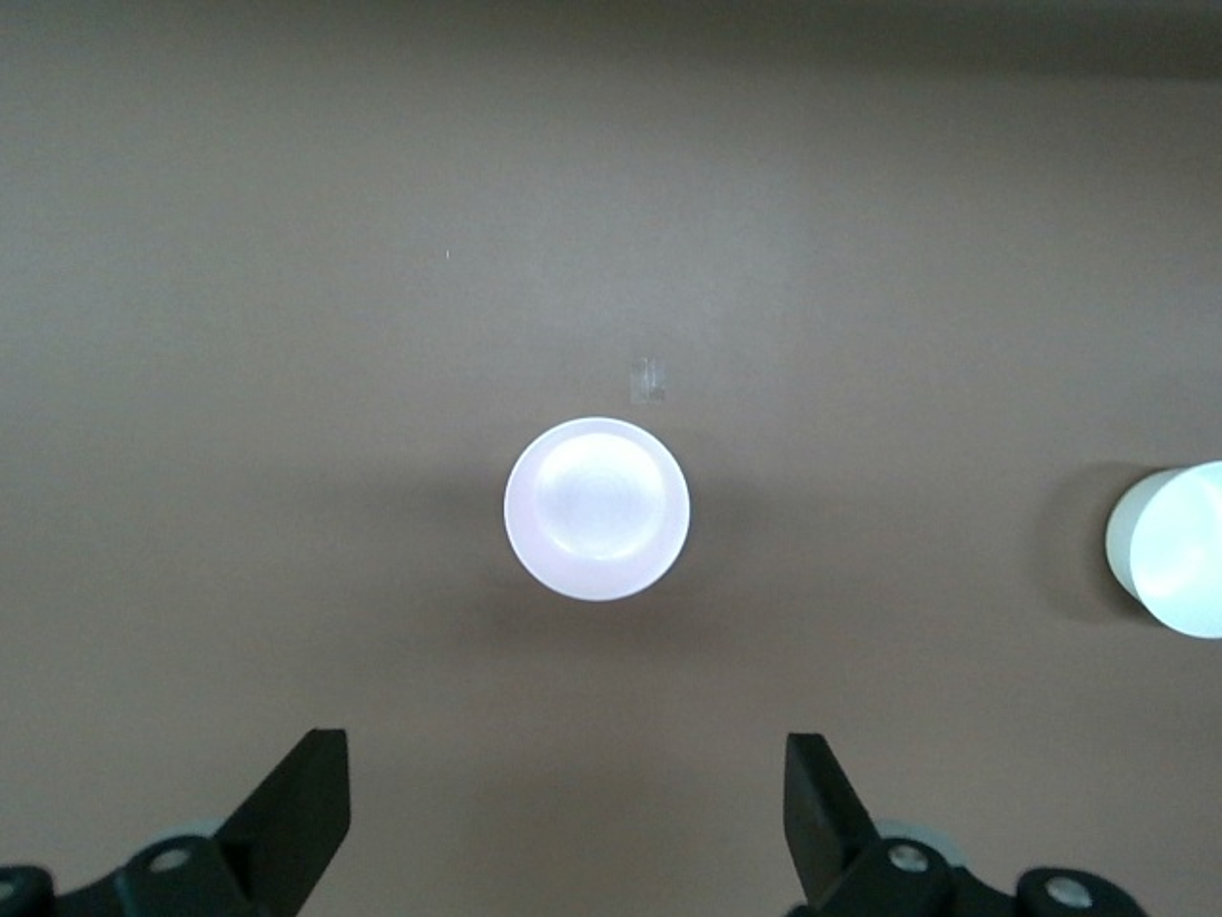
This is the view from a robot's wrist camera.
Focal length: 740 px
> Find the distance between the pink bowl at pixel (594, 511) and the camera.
52.5 centimeters
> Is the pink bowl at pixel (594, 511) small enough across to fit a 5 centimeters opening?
No
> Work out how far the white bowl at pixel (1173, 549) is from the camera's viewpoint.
51.6 centimeters
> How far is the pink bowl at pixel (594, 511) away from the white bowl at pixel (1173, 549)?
40.8 centimeters
